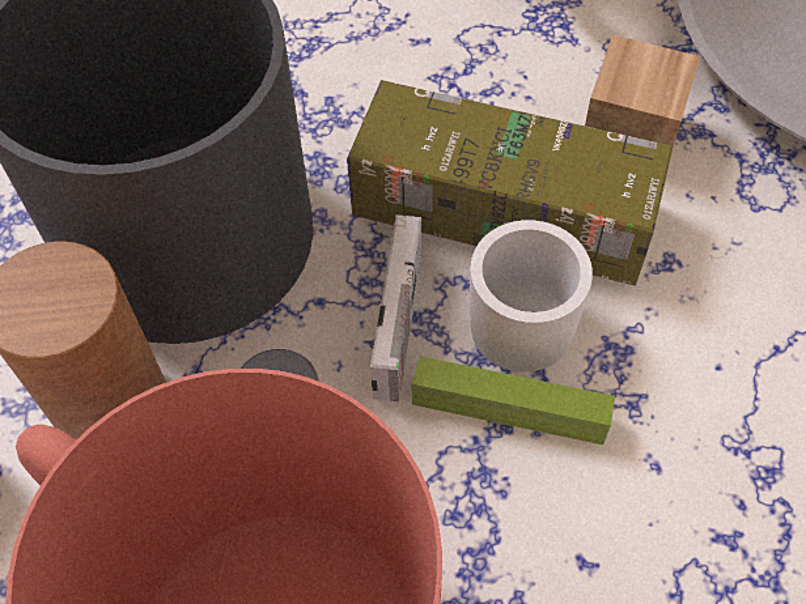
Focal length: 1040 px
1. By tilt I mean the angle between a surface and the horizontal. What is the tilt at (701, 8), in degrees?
34°
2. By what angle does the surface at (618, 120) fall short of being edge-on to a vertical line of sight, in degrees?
0°
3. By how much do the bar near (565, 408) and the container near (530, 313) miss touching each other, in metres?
0.008 m
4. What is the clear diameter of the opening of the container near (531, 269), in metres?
0.030 m
